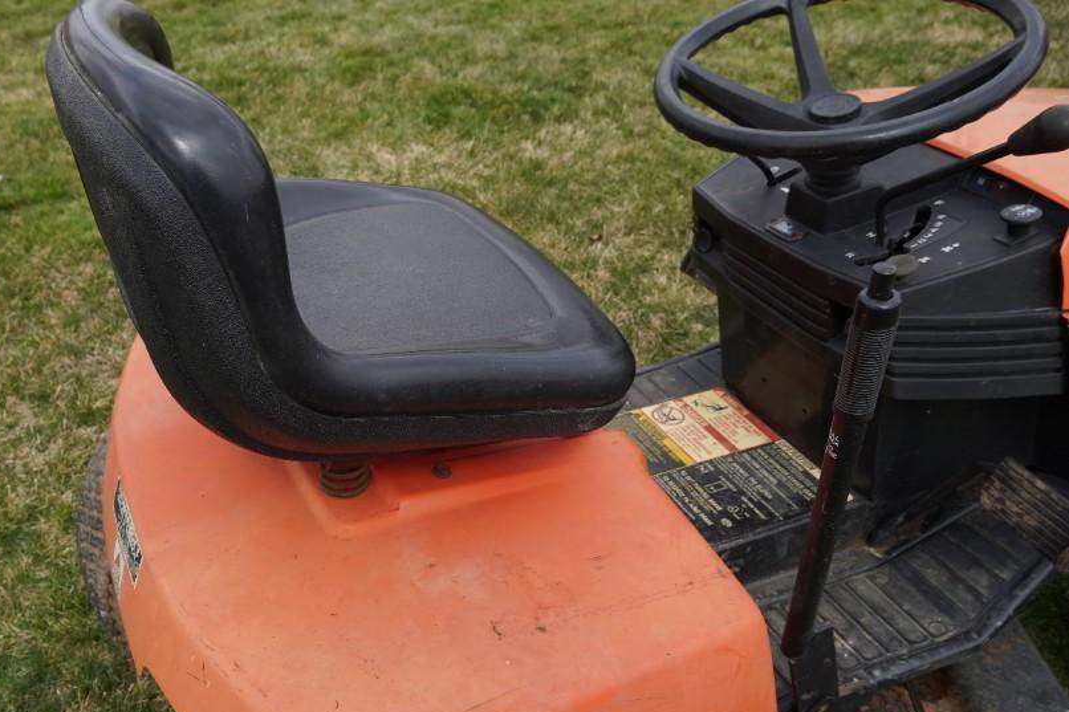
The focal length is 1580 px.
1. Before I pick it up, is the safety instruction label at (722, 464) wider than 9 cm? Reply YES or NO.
YES
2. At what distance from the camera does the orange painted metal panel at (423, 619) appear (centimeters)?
Around 128.0 cm
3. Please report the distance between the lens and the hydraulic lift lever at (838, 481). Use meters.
Around 1.232 m
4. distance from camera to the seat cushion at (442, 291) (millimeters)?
Around 1473 mm
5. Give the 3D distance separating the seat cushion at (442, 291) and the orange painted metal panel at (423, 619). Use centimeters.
Around 34.6 cm
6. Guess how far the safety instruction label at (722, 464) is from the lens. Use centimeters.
Around 165.9 cm
